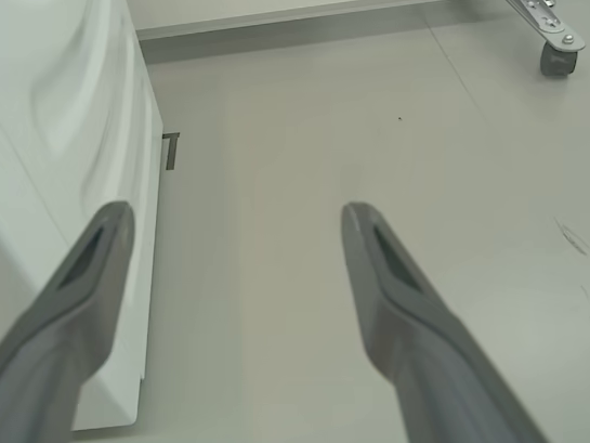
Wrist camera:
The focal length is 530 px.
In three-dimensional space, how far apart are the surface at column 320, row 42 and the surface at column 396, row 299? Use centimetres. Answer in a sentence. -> As the crow flies, the surface at column 320, row 42 to the surface at column 396, row 299 is 96.1 cm.
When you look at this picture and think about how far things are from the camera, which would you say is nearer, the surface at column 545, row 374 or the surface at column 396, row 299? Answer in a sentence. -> Looking at the surface at column 545, row 374 and the surface at column 396, row 299, what sits nearer the lens is the surface at column 396, row 299.
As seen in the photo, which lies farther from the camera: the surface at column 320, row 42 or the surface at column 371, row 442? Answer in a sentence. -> Of the surface at column 320, row 42 and the surface at column 371, row 442, the one farther from the camera is the surface at column 320, row 42.
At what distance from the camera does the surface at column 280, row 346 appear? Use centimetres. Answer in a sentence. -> The surface at column 280, row 346 is at a depth of 56.9 cm.
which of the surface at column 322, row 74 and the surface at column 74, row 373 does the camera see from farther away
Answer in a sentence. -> From the camera's viewpoint, the farther of the surface at column 322, row 74 and the surface at column 74, row 373 is the surface at column 322, row 74.
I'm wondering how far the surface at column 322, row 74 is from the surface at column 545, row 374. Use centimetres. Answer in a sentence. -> distance from the surface at column 545, row 374 to the surface at column 322, row 74 is roughly 57.8 cm
